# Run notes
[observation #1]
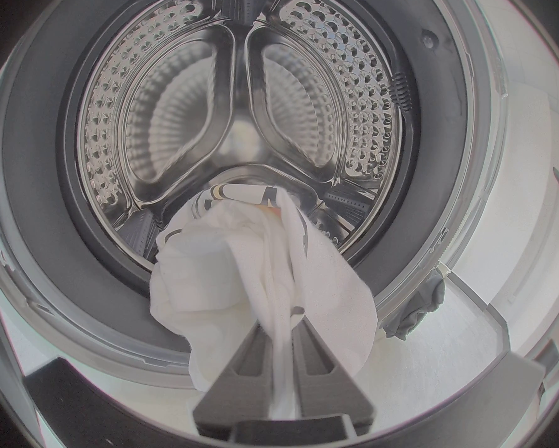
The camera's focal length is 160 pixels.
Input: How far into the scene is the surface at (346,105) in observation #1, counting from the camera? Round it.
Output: About 0.27 m
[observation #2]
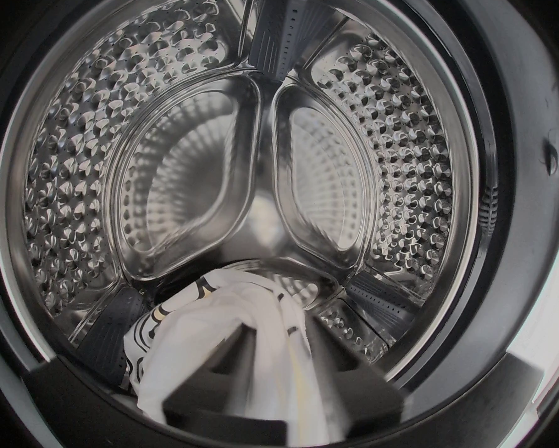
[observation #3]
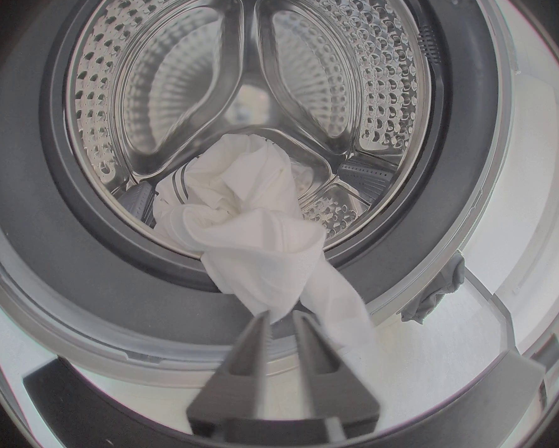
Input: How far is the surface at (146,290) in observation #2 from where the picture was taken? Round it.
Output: About 0.20 m
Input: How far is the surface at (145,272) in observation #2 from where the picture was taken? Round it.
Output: About 0.20 m
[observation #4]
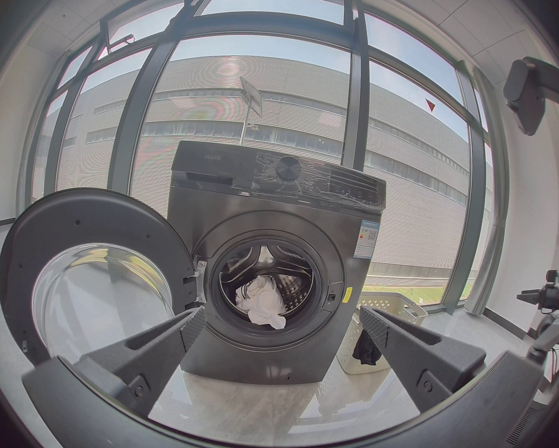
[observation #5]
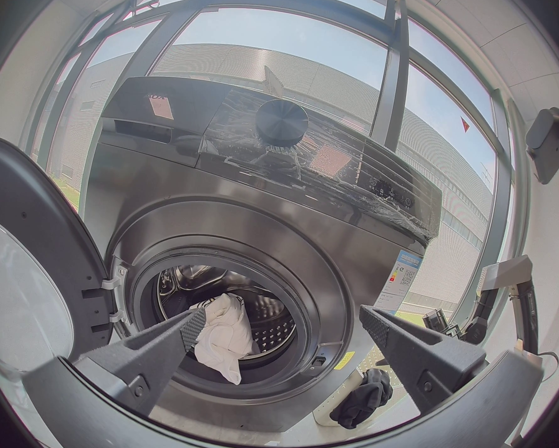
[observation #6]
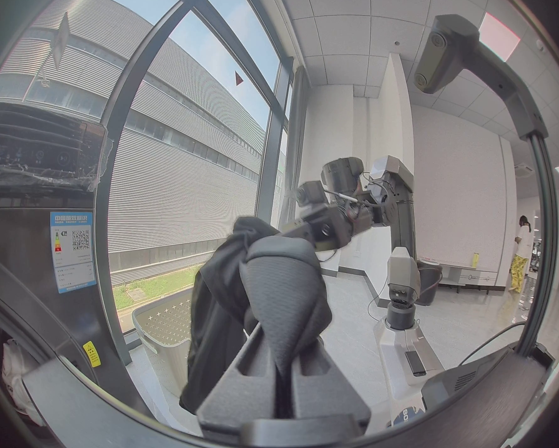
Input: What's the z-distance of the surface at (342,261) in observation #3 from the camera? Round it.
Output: About 0.15 m
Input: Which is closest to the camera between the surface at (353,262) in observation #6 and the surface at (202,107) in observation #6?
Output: The surface at (202,107) in observation #6
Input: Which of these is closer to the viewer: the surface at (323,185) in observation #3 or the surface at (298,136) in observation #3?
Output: The surface at (298,136) in observation #3
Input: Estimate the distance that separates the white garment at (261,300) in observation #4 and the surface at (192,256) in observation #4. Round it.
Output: About 0.26 m
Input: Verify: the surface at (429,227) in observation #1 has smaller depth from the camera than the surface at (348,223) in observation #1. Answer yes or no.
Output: Yes
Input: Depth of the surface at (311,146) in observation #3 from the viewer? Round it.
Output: About 0.30 m
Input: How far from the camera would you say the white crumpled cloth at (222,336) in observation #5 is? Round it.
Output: About 0.31 m
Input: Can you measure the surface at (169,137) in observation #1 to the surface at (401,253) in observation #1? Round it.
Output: About 0.38 m
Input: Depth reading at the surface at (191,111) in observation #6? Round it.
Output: About 0.72 m
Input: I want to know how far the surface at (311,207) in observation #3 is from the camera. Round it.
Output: About 0.36 m
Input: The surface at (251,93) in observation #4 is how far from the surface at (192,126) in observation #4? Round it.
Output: About 0.43 m
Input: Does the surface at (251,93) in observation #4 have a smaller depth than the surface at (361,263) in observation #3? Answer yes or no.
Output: No
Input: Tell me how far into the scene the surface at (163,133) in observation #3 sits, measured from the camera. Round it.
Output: About 0.21 m
